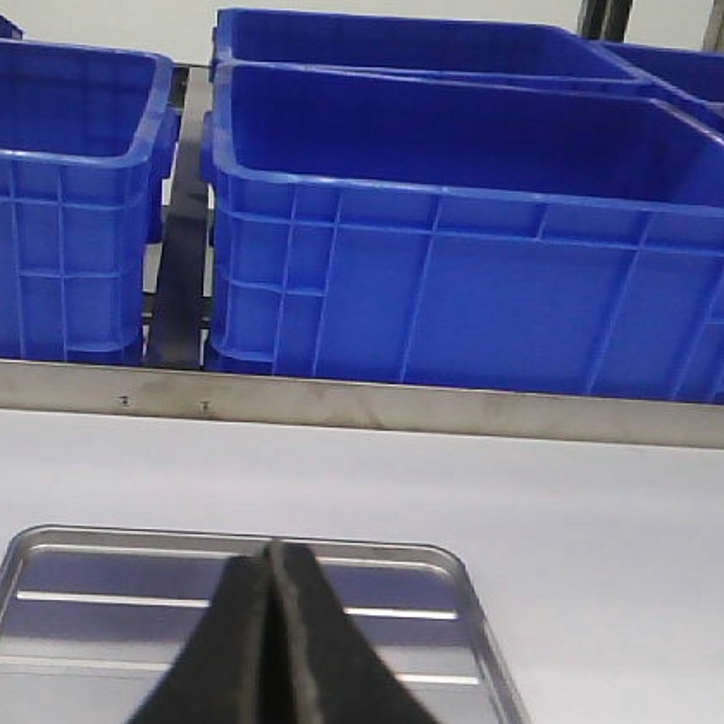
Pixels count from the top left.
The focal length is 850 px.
(1) Which way, and how far, should the hand shift sideways to be centered on the tray located at (87, 624)?
1. 83 millimetres right
2. 83 millimetres left
Solution: 2
(2) Where along the depth axis is the tray located at (87, 624), counting from the camera?
1. 187 millimetres
2. 396 millimetres
3. 88 millimetres
Solution: 2
(3) Would you say the end effector should go up or down, in its camera view, to point directly at the tray located at (87, 624)?
1. down
2. up
Solution: 1
